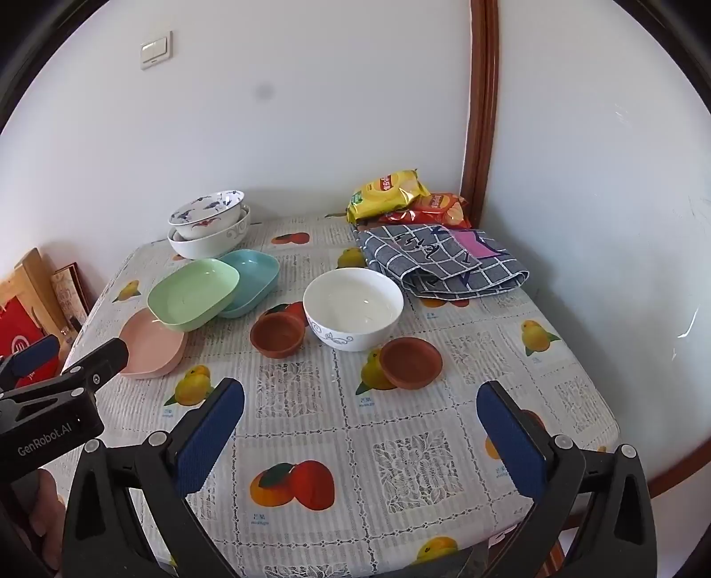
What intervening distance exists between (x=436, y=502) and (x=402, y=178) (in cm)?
57.8

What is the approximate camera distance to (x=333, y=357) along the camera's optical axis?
34.3 cm

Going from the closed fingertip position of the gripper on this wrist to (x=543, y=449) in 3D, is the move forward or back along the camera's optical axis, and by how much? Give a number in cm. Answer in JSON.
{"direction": "back", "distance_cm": 6.9}

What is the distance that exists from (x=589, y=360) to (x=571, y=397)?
229mm

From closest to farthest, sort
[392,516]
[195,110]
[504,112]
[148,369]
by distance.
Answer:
1. [392,516]
2. [148,369]
3. [195,110]
4. [504,112]

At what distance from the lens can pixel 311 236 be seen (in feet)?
1.901

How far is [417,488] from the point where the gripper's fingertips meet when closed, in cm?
17.6

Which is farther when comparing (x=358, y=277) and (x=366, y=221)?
(x=366, y=221)

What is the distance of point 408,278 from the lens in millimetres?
421

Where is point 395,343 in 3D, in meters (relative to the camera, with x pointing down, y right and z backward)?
(0.047, 0.042, -0.325)

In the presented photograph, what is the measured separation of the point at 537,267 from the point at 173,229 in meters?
0.842

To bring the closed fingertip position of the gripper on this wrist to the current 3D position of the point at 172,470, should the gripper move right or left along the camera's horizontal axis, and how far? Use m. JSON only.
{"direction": "left", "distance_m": 0.055}

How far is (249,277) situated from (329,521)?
15.54 inches

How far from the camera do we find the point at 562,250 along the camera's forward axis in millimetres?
459

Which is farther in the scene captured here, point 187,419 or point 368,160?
point 368,160

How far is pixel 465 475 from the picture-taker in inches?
8.82

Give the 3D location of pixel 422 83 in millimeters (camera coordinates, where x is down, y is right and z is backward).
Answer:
(-554, 155, -512)

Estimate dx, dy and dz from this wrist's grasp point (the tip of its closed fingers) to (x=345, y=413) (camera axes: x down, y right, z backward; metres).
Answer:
(0.083, -0.018, -0.152)

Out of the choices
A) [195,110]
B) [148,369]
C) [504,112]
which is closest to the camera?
[148,369]

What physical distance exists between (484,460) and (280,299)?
1.192 ft

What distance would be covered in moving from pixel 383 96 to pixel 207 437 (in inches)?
28.30

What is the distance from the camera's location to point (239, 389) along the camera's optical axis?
0.336 feet

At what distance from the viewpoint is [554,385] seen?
0.293 m

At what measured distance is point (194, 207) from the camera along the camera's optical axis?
21.28 inches

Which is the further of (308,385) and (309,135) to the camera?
(309,135)

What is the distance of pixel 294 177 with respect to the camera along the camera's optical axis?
61.2 centimetres

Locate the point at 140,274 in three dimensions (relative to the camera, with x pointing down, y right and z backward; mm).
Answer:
(-66, -507, -477)
